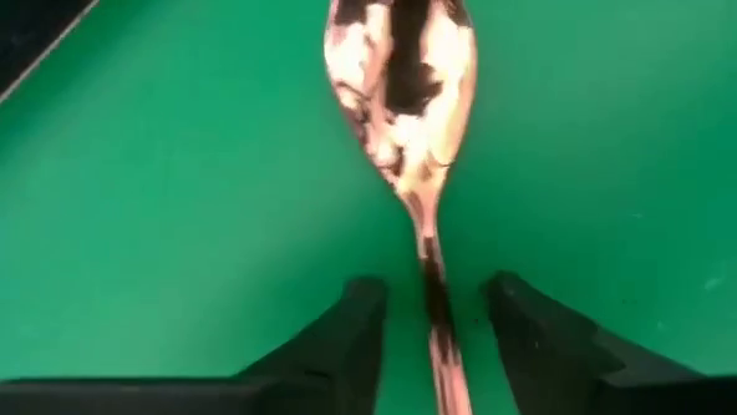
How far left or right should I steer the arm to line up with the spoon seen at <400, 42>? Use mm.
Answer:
10 millimetres to the left
